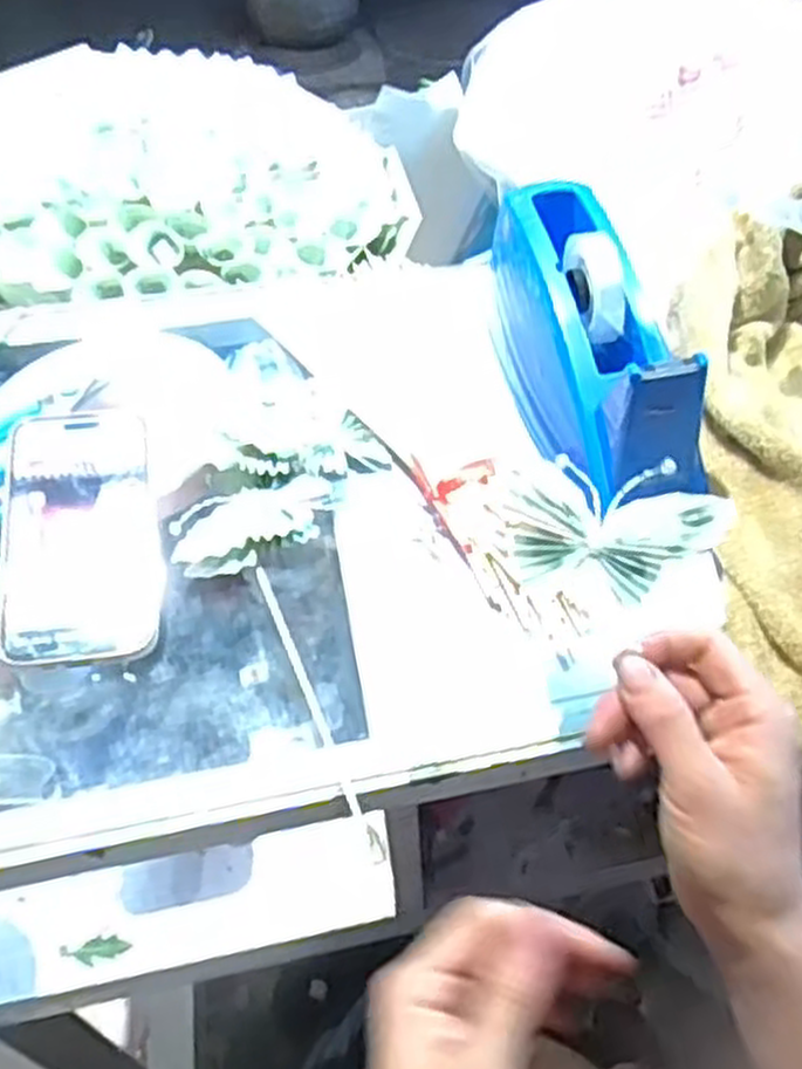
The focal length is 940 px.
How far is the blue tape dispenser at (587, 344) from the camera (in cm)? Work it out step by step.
Edges: (503, 194), (707, 491)
Physical span: about 21.1 cm
Apparent span = sqrt((707 - 503)^2 + (491 - 194)^2) = 360 px
Depth = focal length * physical span / apparent span = 940 * 21.1 / 360 = 55.1 cm
